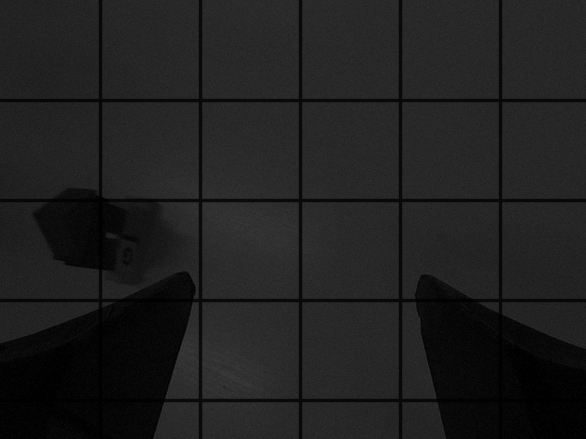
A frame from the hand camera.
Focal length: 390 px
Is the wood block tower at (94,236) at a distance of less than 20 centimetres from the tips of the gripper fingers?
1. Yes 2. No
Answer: 2.
